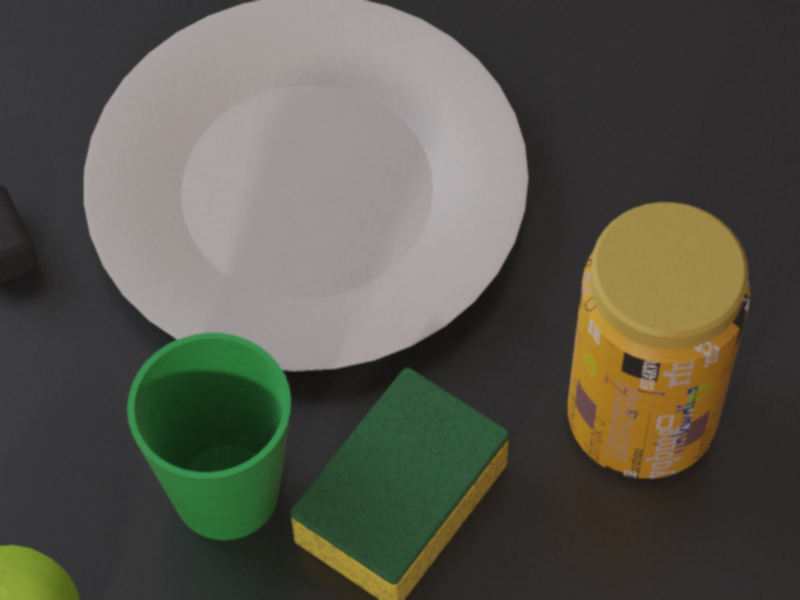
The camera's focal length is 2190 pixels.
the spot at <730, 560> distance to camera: 104.3 cm.
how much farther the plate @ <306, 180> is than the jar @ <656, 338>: 20.4 cm.
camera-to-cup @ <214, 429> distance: 105.8 cm.
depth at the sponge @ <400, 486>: 102.4 cm.
